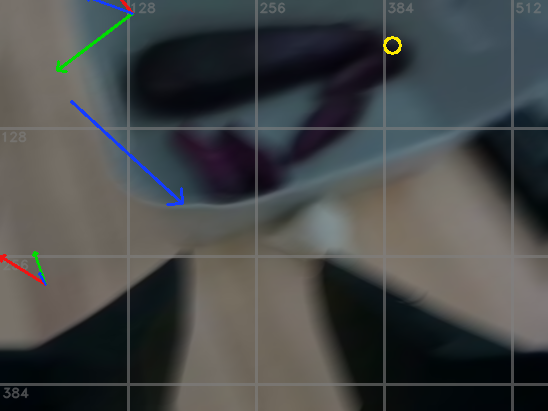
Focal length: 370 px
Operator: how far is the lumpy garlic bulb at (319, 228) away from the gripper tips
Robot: 97 mm
